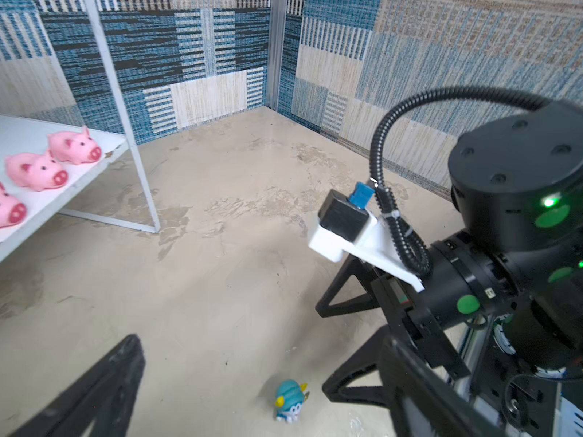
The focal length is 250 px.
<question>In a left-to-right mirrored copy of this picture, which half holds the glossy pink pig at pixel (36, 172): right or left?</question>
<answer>right</answer>
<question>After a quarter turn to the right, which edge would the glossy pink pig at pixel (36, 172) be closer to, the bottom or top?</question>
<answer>top</answer>
